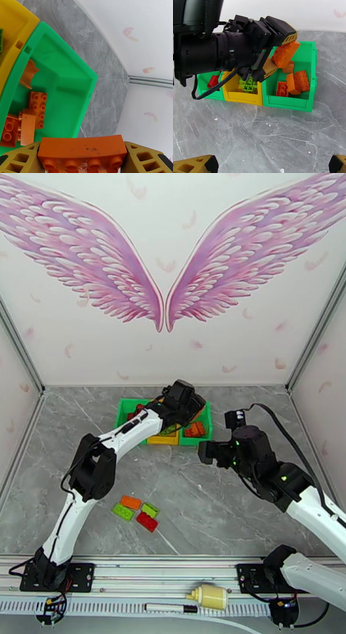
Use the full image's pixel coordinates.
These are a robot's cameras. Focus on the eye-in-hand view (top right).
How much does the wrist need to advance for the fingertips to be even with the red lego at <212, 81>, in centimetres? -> About 31.9 centimetres
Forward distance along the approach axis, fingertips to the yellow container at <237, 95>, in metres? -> About 0.259 metres
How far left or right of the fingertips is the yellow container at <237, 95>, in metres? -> 0.095 metres to the left
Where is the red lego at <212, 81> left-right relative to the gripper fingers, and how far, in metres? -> 0.191 metres to the left
